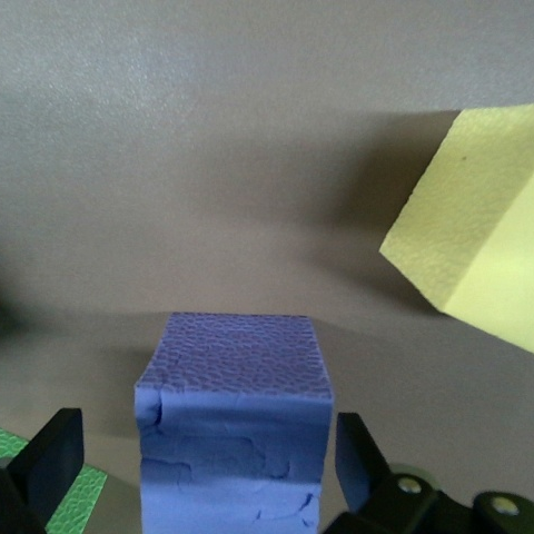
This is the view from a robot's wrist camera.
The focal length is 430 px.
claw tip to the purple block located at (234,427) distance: 4 centimetres
